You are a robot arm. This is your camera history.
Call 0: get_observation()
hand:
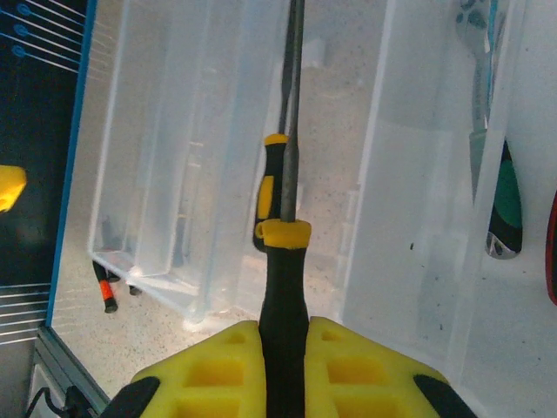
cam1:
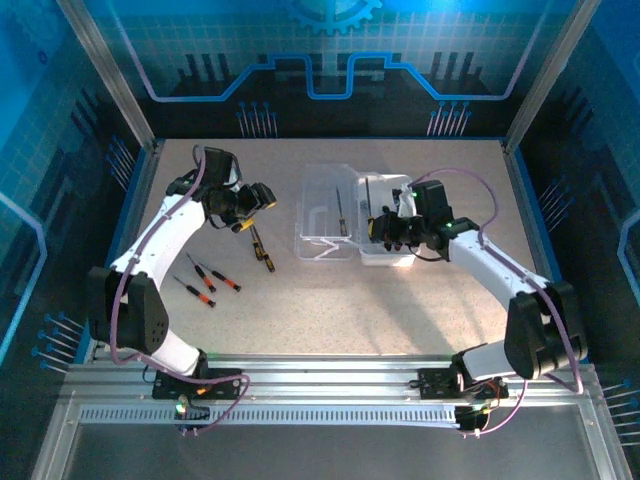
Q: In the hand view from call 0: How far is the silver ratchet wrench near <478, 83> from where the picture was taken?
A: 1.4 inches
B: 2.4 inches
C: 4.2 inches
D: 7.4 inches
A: D
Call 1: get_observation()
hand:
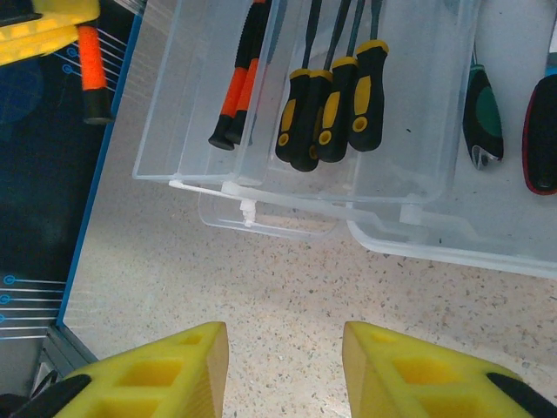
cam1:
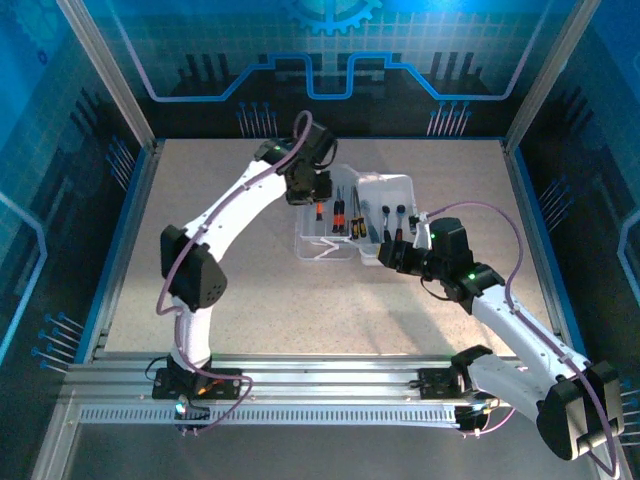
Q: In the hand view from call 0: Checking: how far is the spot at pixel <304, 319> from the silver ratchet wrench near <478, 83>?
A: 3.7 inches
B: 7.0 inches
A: B
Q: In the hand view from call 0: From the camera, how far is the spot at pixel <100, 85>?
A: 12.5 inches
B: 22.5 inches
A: B
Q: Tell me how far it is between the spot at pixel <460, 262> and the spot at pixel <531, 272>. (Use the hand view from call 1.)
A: 1.0 inches
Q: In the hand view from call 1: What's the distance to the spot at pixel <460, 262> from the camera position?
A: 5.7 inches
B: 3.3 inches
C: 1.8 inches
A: A
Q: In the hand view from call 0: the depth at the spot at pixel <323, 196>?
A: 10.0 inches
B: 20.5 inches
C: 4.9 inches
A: A
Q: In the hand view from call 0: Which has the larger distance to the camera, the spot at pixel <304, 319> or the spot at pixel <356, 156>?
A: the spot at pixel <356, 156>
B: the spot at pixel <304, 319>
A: A
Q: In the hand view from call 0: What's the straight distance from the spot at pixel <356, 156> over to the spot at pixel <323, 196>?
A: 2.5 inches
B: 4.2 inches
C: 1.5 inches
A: C
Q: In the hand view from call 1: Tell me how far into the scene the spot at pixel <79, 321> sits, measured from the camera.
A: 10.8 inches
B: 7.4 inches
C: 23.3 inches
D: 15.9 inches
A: C
